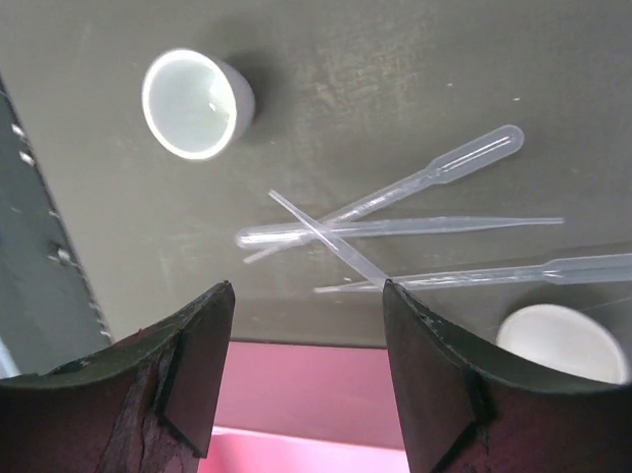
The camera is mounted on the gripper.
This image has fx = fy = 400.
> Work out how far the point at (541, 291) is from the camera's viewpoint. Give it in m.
0.190
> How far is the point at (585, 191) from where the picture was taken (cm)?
16.9
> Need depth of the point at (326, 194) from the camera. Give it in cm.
20.5
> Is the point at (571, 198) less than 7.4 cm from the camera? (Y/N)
N
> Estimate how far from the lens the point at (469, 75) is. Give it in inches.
6.6
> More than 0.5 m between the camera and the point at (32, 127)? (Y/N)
N
